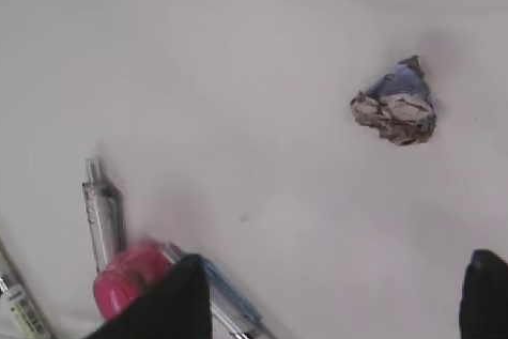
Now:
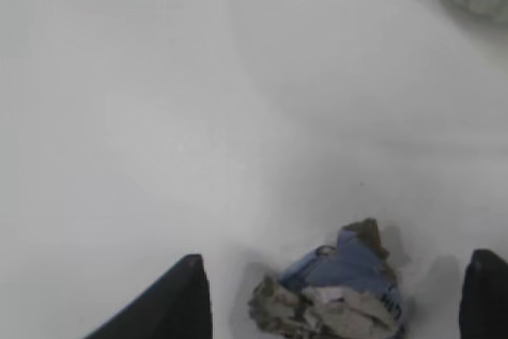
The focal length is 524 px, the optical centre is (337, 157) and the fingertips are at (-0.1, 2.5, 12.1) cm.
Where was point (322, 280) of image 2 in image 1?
[390, 92]
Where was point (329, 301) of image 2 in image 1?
[395, 100]
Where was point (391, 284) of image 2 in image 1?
[427, 92]
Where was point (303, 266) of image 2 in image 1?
[378, 86]
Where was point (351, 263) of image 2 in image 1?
[404, 82]
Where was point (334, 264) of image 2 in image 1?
[395, 83]
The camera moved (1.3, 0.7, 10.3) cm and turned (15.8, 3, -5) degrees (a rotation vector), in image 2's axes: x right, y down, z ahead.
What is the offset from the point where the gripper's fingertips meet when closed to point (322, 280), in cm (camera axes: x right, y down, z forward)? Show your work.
Match in image 1: (390, 92)
Lens distortion: small, but the shift is too small to rely on once the turn is undone
Depth ~ 11.8 cm
Right of the camera = (x - centre x) * depth / focal length = (322 - 337) * 11.8 / 524 = -0.3 cm
Down from the camera = (y - centre y) * depth / focal length = (280 - 157) * 11.8 / 524 = 2.8 cm
From the fingertips = (right, down, depth) - fingertips = (-0.3, 2.8, 11.8) - (-0.1, 2.5, 12.1) = (-0.2, 0.3, -0.3) cm
Between the fingers? yes
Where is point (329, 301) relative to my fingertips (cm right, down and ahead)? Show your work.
Match in image 1: (395, 100)
Lens distortion: small
Without the rotation = (395, 100) rotated by (-15.8, -3, 5) degrees = (366, 249)
Shift in y = 249 - 301 = -52 px
Pixels from centre = 249 - 157 = 92 px
Depth = (focal length * move down - pixels from centre * move ahead) / shift = (524 * 0.7 - 92 * 10.3) / (-52) = (366.8 - 947.6) / (-52) = -580.8 / (-52) = 11.2 cm
Right of the camera = (x - centre x) * depth / focal length = (329 - 337) * 11.2 / 524 = -0.2 cm
Down from the camera = (y - centre y) * depth / focal length = (301 - 157) * 11.2 / 524 = 3.1 cm
From the fingertips = (right, down, depth) - fingertips = (-0.2, 3.1, 11.2) - (-0.1, 2.5, 12.1) = (-0.1, 0.6, -0.9) cm
Between the fingers? yes
